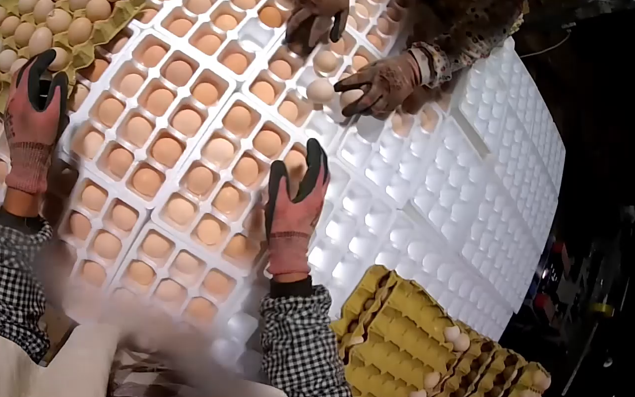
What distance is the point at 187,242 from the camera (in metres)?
0.419

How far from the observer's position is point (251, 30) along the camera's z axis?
472mm

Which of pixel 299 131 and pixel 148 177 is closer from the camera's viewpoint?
pixel 148 177

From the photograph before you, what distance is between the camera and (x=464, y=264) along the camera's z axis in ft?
2.257

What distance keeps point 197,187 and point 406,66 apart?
399mm

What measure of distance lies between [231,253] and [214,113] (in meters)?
0.226

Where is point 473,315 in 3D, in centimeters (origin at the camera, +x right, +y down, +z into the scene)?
(45.9, 32.0, 73.9)

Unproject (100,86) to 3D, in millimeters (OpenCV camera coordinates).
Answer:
(-314, -173, 346)

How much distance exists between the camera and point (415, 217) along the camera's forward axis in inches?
23.57

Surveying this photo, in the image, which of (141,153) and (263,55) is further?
(263,55)

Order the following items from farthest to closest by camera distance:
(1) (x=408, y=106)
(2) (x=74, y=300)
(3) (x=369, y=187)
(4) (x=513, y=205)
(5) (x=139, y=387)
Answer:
(4) (x=513, y=205), (1) (x=408, y=106), (3) (x=369, y=187), (2) (x=74, y=300), (5) (x=139, y=387)

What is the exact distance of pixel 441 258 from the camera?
64.7 centimetres

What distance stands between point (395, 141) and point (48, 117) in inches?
21.78

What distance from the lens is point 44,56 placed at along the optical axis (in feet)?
0.689

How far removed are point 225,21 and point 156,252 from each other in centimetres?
41.2

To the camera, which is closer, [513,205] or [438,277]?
[438,277]

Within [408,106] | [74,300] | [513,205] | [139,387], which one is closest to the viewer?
[139,387]

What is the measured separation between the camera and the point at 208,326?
17.32 inches

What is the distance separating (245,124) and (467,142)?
51.8cm

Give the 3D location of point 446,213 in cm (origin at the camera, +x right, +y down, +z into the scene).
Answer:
(29.4, 3.1, 64.3)

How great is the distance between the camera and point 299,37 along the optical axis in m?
0.438

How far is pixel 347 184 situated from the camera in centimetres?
53.3

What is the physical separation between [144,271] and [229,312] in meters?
0.158
